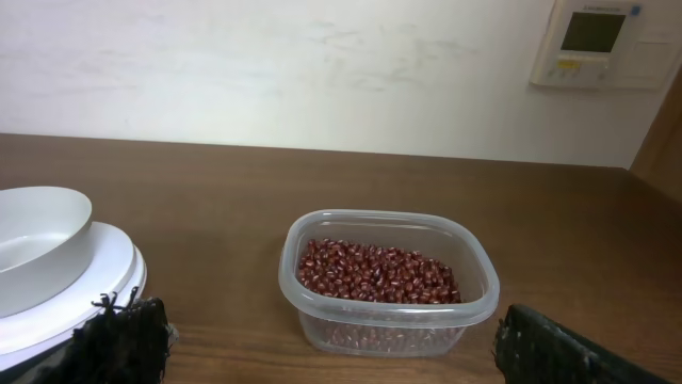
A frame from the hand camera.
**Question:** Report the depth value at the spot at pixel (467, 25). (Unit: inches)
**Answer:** 20.8in

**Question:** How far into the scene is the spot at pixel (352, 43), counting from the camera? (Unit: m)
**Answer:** 0.539m

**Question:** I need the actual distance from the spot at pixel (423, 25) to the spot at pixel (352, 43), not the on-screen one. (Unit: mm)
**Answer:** 112mm

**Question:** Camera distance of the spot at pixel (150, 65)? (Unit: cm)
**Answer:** 55.2cm

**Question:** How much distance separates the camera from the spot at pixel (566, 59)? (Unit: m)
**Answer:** 0.543m

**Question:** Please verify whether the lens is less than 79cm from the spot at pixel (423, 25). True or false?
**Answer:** true

